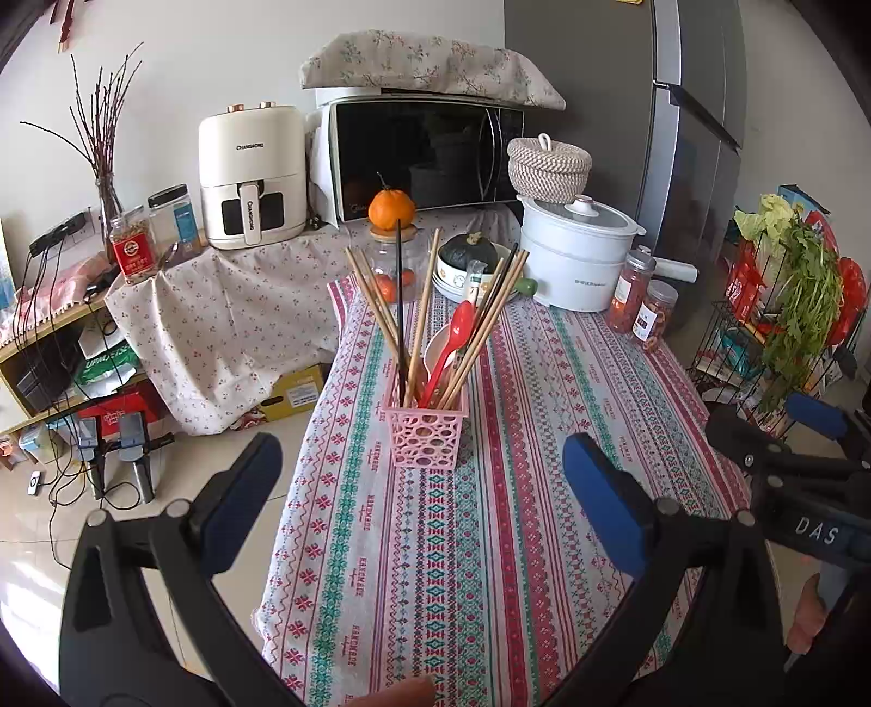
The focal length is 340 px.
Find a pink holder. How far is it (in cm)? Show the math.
Location: (427, 432)
Edges: (385, 412), (461, 427)
Size in pixels = √((461 - 385)² + (427 - 412)²) = 77 px
Physical size ≈ 7.1 cm
Depth = focal length × physical size / size in pixels = 340 × 7.1 / 77 = 31.4 cm
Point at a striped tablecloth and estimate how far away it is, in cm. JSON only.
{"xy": [489, 543], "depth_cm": 27.5}
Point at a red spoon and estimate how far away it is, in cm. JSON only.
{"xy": [449, 348], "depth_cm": 30.7}
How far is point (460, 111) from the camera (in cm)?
57.5
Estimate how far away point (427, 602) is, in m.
0.228
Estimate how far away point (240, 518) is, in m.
0.074
